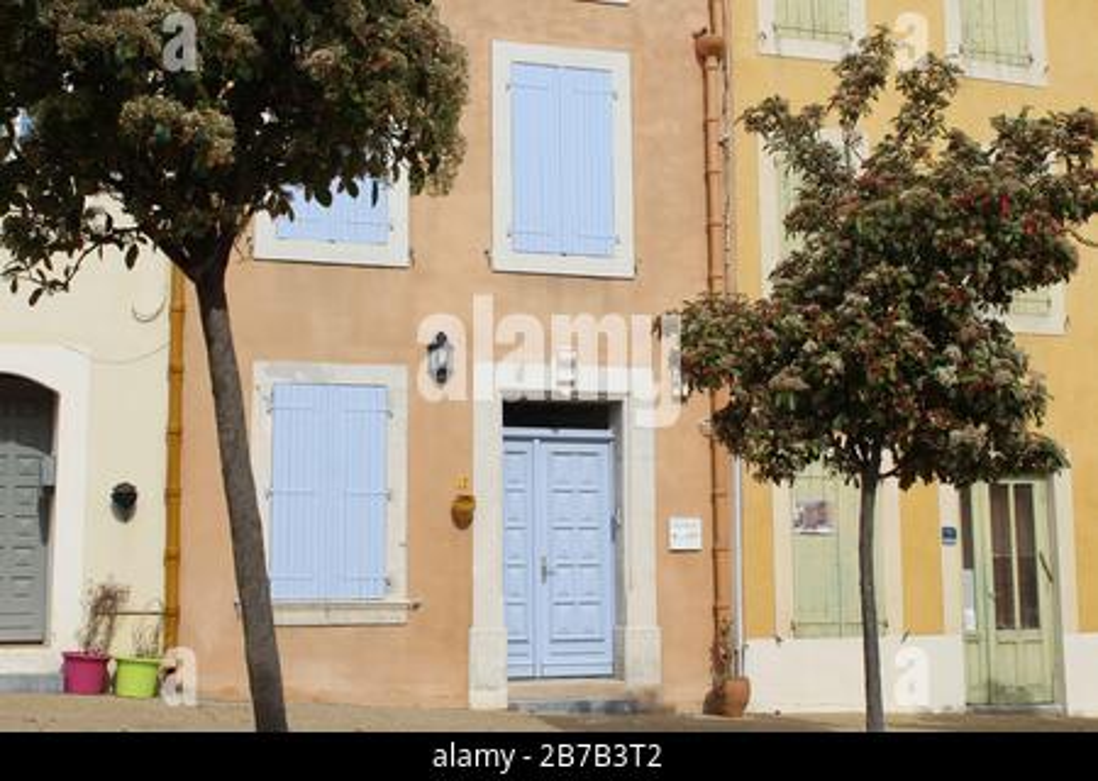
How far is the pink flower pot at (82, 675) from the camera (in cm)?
1049.2
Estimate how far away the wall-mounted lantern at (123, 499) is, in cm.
1081.2
